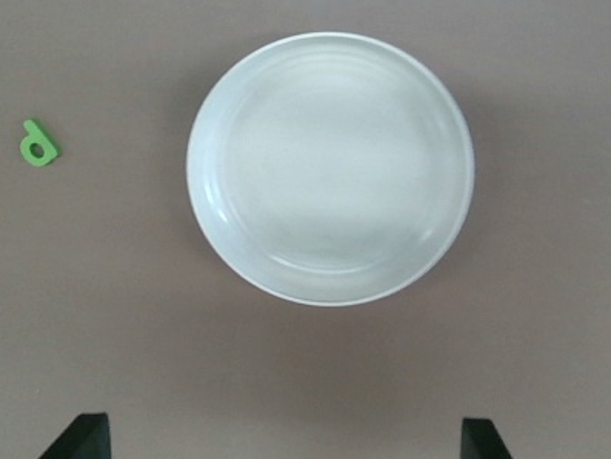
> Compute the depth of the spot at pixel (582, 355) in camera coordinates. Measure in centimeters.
47.4 centimeters.
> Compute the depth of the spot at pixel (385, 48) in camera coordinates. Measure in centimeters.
38.2 centimeters.
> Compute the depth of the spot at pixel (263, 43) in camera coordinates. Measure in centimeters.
41.0 centimeters.
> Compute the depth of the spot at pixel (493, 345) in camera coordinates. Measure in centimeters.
47.8 centimeters.
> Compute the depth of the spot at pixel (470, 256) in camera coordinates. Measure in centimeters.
45.3 centimeters.
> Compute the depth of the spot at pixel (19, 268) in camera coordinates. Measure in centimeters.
48.8 centimeters.
